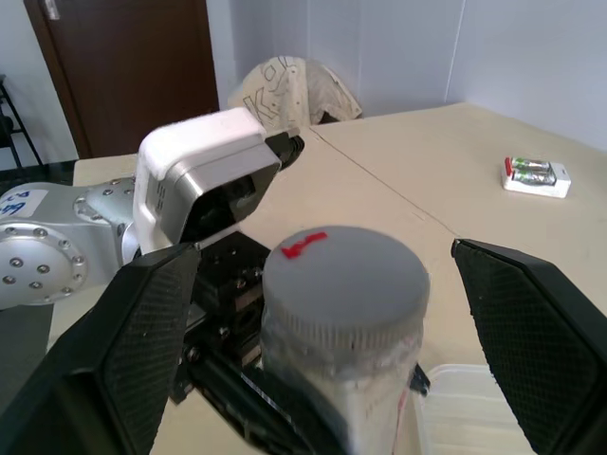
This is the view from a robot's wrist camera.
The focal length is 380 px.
Prompt: The surface at x=307, y=415 and the lid @ x=345, y=275: distance?
Response: About 4.1 centimetres.

Prompt: At what distance from the camera does the lid @ x=345, y=275 appear?
Response: The lid @ x=345, y=275 sits about 9.6 centimetres away.

Prompt: Tell me if the surface at x=341, y=297 is beyond 20 centimetres from the camera. (yes/no)
Response: No

Prompt: Give the depth of the surface at x=125, y=300 relative to the camera.
Response: I'd estimate 6.7 centimetres.

Prompt: The surface at x=383, y=284 is how far from the camera?
Response: It's roughly 9.3 centimetres from the lens.

Prompt: Is the surface at x=391, y=201 in excess of 100 centimetres from the lens? (yes/no)
Response: No

Prompt: Tell me how far into the scene the surface at x=307, y=415 sits, measured from the camera.
Response: Somewhere near 10.2 centimetres.

